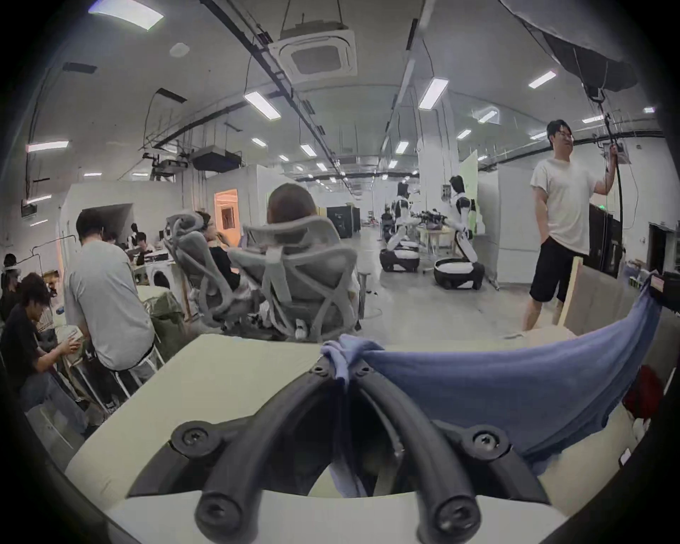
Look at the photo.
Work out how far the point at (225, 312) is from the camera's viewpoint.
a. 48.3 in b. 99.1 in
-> a
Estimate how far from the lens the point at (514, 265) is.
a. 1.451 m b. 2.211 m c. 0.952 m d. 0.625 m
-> b
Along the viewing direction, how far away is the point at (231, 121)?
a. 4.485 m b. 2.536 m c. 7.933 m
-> a
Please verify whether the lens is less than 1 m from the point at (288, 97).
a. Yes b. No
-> b
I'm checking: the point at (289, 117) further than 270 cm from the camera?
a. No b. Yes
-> b
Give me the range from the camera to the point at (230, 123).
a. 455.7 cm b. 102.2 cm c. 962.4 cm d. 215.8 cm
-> a
